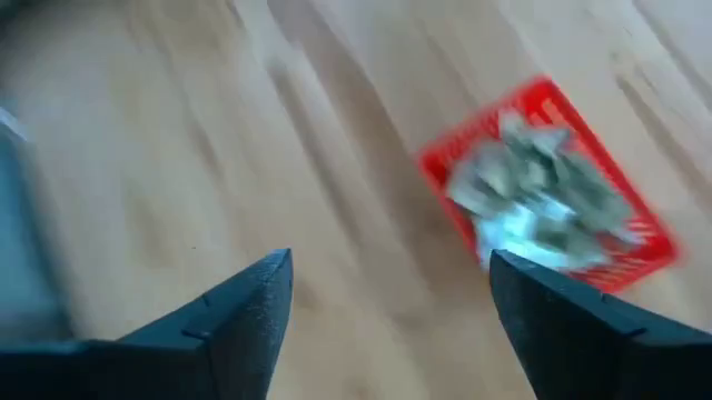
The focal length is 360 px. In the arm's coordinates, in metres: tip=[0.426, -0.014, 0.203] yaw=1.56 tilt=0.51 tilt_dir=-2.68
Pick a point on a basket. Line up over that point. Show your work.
Basket: at (537, 99)
Spot straight below the gripper: (432, 244)
Gap right in the picture: about 0.081 m
Gap up in the picture: about 0.108 m
Picture right, in the arm's axes = (cos(yaw), sin(yaw)) = (cos(1.56), sin(1.56)) = (0.011, 1.000)
Picture up, in the arm's axes = (-sin(yaw), cos(yaw)) = (-1.000, 0.011)
Move = gap right * picture right + gap up * picture up = 0.081 * (0.011, 1.000) + 0.108 * (-1.000, 0.011) = (-0.107, 0.082) m
Goal = tip + move = (0.426, -0.014) + (-0.107, 0.082) = (0.319, 0.068) m
Length of the move = sqrt((-0.107)^2 + 0.082^2) = 0.135 m
Already lined up (within 0.02 m)? 0.135 >= 0.02, so no
